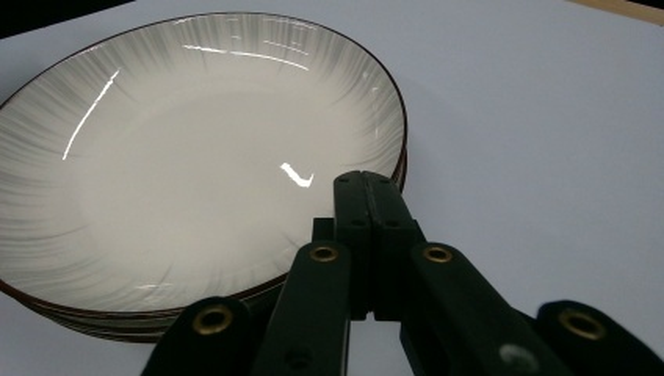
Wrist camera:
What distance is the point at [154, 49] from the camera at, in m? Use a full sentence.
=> The depth of the point at [154, 49] is 0.201 m.
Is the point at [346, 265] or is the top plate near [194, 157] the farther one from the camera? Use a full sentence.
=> Looking at the point at [346, 265] and the top plate near [194, 157], the one further back is the top plate near [194, 157].
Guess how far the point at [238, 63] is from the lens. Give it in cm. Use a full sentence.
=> In camera coordinates, the point at [238, 63] has a depth of 21.2 cm.
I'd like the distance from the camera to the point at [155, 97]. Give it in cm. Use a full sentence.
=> Along the camera's viewing axis, the point at [155, 97] is 20.6 cm out.
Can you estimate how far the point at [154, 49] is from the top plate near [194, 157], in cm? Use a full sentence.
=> The 3D distance between the top plate near [194, 157] and the point at [154, 49] comes to 7.3 cm.
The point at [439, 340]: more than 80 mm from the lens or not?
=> No
